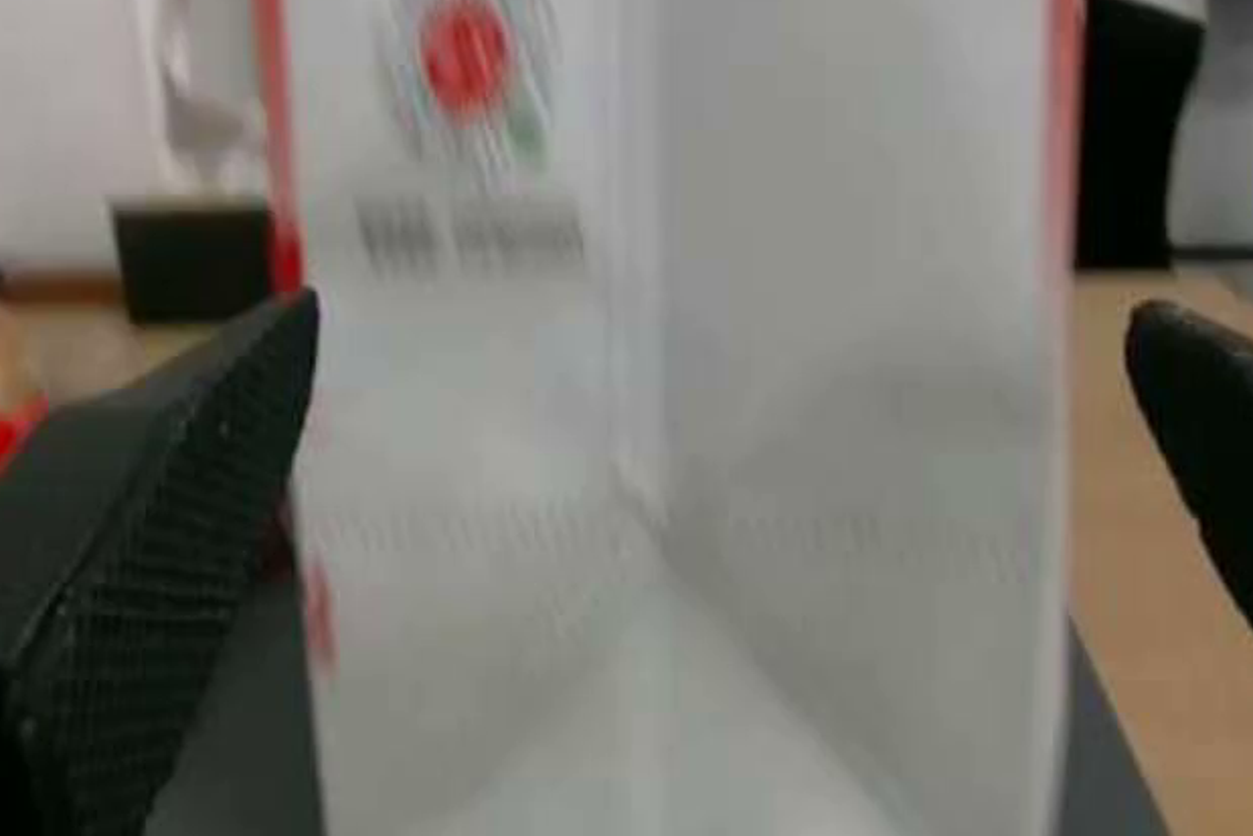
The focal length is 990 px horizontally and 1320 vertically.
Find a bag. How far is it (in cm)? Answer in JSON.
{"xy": [673, 258], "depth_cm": 23.4}
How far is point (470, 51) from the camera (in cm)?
22.8
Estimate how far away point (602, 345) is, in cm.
23.9
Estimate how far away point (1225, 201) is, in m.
2.56
